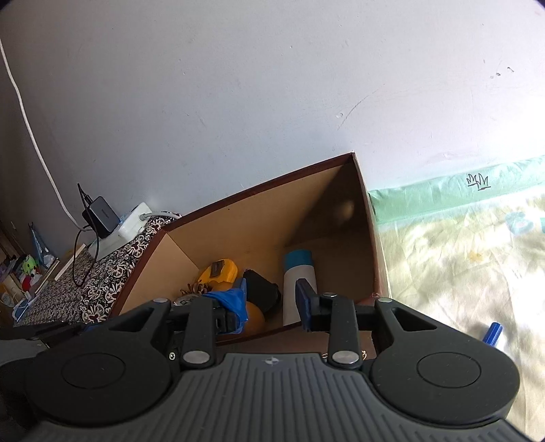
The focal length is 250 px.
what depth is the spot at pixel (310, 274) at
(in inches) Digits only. 11.5
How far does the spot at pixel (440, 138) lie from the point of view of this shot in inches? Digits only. 9.2
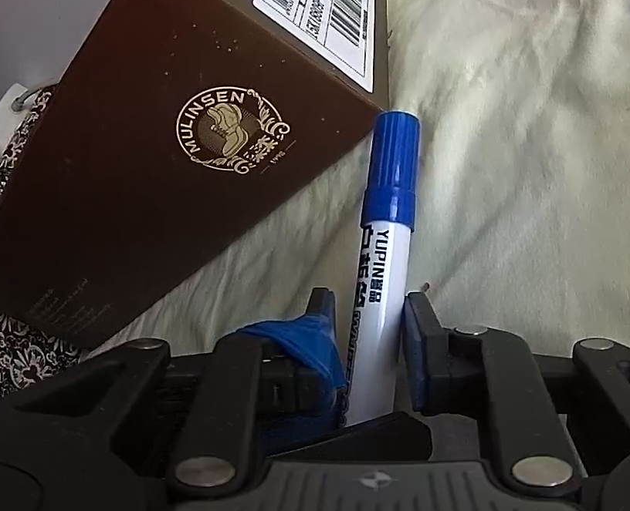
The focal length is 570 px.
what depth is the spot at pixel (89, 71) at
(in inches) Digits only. 7.7
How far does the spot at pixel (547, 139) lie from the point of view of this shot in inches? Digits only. 6.1
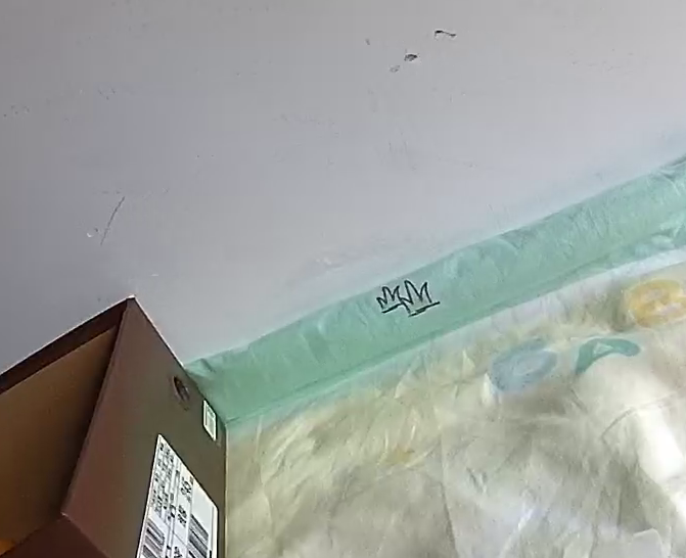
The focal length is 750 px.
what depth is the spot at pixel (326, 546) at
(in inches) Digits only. 13.7
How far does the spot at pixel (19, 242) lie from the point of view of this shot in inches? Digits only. 17.1
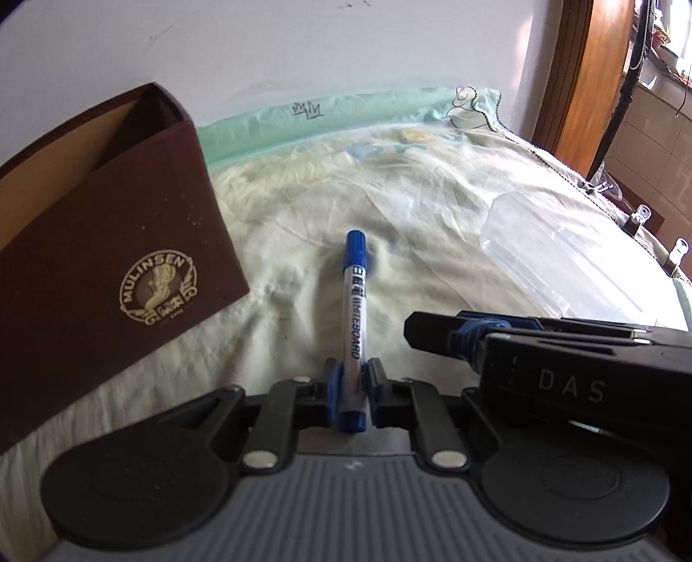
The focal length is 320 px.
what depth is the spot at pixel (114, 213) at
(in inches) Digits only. 3.8
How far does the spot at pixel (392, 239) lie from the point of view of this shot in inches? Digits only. 9.2
